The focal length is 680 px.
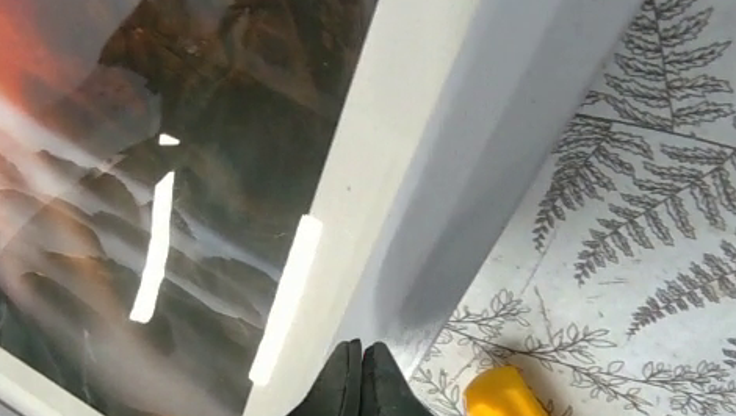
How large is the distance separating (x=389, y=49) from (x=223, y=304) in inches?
4.34

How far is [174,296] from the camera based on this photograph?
0.229 m

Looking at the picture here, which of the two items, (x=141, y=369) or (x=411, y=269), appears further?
(x=141, y=369)

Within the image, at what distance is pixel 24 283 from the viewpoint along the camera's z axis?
0.268m

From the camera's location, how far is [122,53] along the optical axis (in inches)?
7.15

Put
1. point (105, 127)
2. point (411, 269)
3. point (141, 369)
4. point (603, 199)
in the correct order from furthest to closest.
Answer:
point (141, 369) > point (105, 127) > point (411, 269) > point (603, 199)

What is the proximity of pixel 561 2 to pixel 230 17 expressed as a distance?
0.247 ft

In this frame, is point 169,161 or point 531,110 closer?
point 531,110

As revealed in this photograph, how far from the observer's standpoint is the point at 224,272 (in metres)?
0.211

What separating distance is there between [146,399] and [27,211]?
9.1 centimetres

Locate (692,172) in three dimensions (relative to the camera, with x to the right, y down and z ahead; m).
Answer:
(0.064, -0.007, 0.134)

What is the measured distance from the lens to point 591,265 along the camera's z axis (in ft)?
0.509

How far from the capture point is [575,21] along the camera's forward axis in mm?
129

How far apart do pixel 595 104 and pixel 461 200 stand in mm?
38

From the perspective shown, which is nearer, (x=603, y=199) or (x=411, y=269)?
(x=603, y=199)

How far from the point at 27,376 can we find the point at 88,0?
21.2 cm

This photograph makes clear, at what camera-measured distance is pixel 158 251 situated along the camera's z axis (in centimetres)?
22.0

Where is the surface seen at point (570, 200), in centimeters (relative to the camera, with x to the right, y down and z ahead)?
(4.4, -0.1, 14.9)

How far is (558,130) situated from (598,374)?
0.221 ft

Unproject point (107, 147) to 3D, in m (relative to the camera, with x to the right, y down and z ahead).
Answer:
(-0.078, -0.018, 0.204)

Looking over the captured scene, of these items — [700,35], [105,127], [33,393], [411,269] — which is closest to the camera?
[700,35]

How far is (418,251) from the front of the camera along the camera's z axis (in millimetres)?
173

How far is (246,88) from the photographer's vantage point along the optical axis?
170mm
